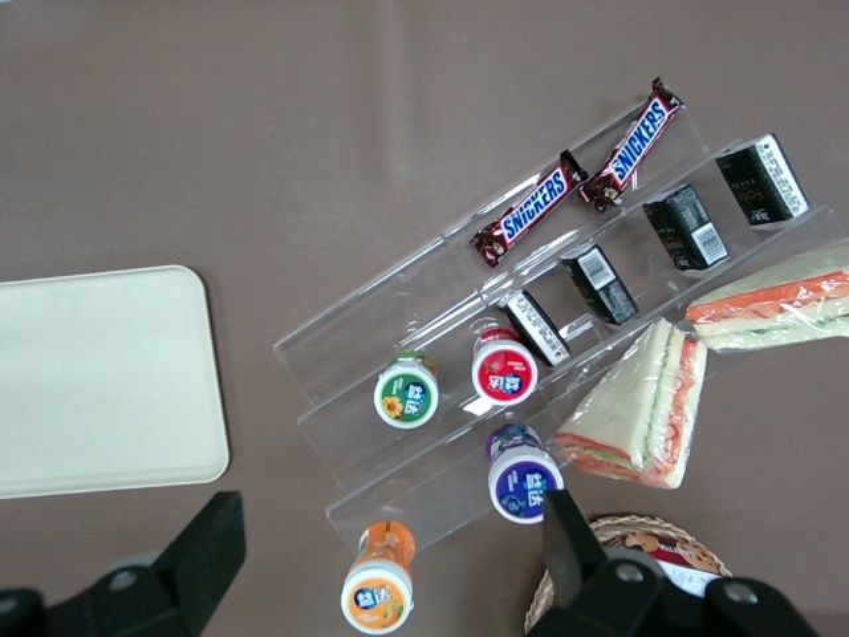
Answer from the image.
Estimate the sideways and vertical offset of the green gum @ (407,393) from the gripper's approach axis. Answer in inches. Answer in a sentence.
To line the gripper up with the green gum @ (407,393) in its own frame, it should move 0.4 inches left and 1.8 inches down.
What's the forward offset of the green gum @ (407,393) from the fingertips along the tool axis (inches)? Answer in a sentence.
The green gum @ (407,393) is 10.9 inches ahead.
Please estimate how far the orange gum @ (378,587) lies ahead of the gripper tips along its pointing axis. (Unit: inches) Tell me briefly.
About 8.5 inches along the axis.
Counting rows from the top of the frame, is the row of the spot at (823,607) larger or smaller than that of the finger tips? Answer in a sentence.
The row number is larger for the spot at (823,607).
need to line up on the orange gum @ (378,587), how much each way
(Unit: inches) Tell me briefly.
1.2 inches left and 7.2 inches down, then it's aligned.
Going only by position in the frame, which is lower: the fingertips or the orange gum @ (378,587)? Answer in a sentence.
The orange gum @ (378,587) is lower in the frame.
